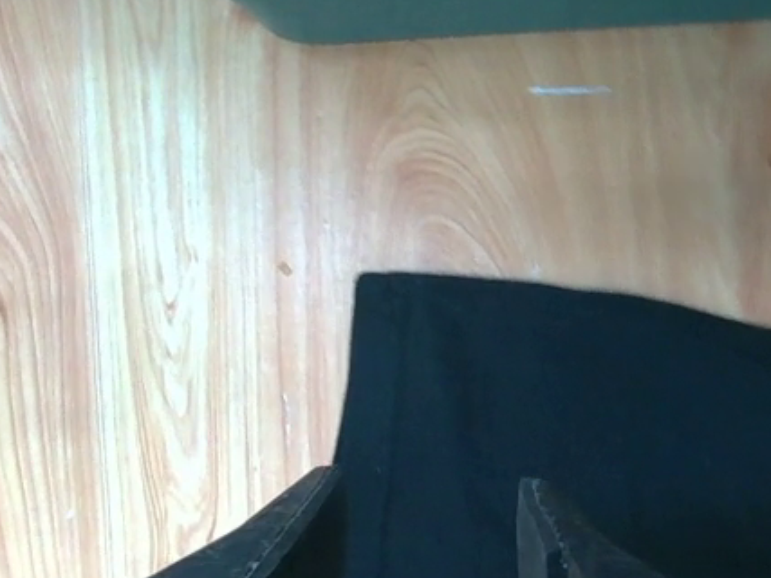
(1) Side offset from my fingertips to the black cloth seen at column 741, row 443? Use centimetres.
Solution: right by 8.6 centimetres
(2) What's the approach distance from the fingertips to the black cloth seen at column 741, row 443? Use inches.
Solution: 2.0 inches
